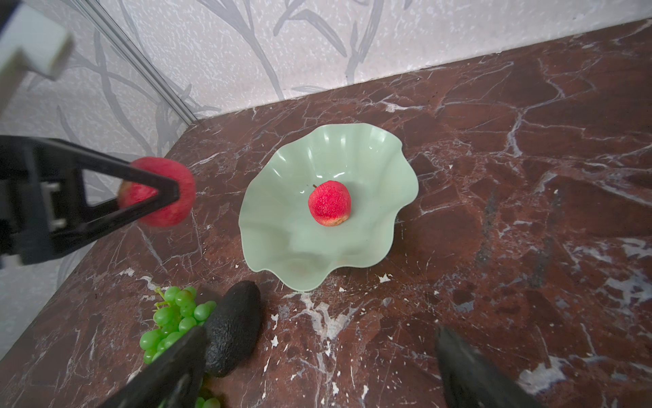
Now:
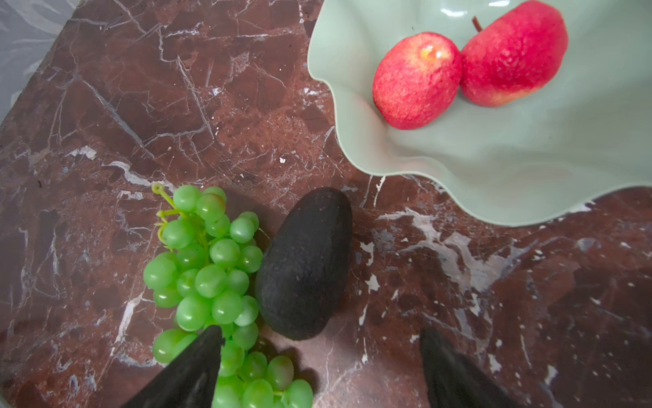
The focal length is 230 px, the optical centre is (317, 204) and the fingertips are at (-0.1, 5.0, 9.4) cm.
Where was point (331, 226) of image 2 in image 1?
[238, 302]
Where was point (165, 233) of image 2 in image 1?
[156, 315]
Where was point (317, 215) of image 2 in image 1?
[231, 296]
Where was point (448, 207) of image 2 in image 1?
[319, 286]
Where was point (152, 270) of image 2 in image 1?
[144, 338]
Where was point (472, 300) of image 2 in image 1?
[326, 346]
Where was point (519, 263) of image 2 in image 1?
[353, 318]
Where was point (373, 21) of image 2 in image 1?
[283, 183]
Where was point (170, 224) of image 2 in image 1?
[160, 310]
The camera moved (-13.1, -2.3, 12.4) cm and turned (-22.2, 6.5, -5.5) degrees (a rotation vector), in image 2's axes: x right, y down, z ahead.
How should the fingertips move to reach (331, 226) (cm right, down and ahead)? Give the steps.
In image 1: (238, 302)
Lens distortion: small
Without the rotation = (238, 302) rotated by (22.2, -6.5, 5.5) degrees = (210, 201)
Shift in x = 210 - 331 = -121 px
Pixels from centre = 210 - 317 = -107 px
Depth = (focal length * move right - pixels from centre * move ahead) / shift = (230 * (-13.1) - (-107) * 12.4) / (-121) = (-3013 - (-1326.8)) / (-121) = -1686.2 / (-121) = 13.9 cm
Right of the camera = (x - centre x) * depth / focal length = (331 - 317) * 13.9 / 230 = 0.8 cm
Down from the camera = (y - centre y) * depth / focal length = (226 - 204) * 13.9 / 230 = 1.3 cm
Offset = (right, down, depth) - fingertips = (0.8, 1.3, 13.9) - (-0.1, 5.0, 9.4) = (0.9, -3.7, 4.5) cm
Between the fingers? no
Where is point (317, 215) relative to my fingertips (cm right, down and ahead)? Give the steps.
In image 1: (231, 296)
Lens distortion: small
Without the rotation = (231, 296) rotated by (22.2, -6.5, 5.5) degrees = (203, 195)
Shift in x = 203 - 317 = -114 px
Pixels from centre = 203 - 317 = -114 px
Depth = (focal length * move right - pixels from centre * move ahead) / shift = (230 * (-13.1) - (-114) * 12.4) / (-114) = (-3013 - (-1413.6)) / (-114) = -1599.4 / (-114) = 14.0 cm
Right of the camera = (x - centre x) * depth / focal length = (317 - 317) * 14.0 / 230 = 0.0 cm
Down from the camera = (y - centre y) * depth / focal length = (215 - 204) * 14.0 / 230 = 0.7 cm
Offset = (right, down, depth) - fingertips = (0.0, 0.7, 14.0) - (-0.1, 5.0, 9.4) = (0.1, -4.3, 4.6) cm
Between the fingers? no
